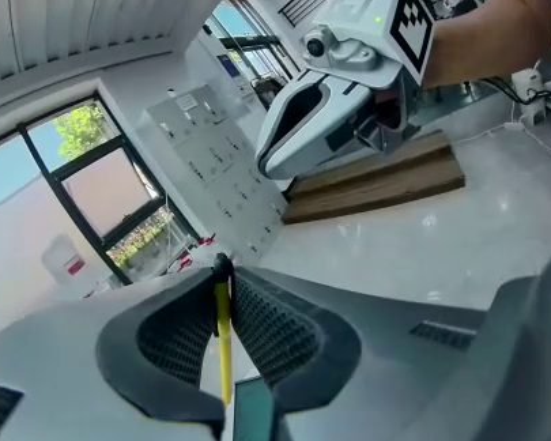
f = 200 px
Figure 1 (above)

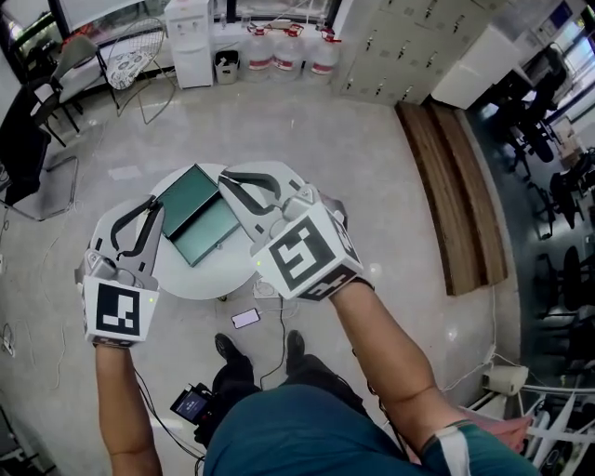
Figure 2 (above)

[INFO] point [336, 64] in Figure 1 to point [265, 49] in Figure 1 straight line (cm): 603.8
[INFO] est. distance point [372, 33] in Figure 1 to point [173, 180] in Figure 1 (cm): 207.7
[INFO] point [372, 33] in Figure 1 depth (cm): 10.7
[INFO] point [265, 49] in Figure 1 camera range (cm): 432.6
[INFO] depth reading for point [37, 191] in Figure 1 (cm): 110.5
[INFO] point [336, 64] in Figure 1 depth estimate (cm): 14.5
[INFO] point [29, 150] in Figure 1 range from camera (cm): 96.1
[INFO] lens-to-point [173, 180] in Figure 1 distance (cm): 185.6
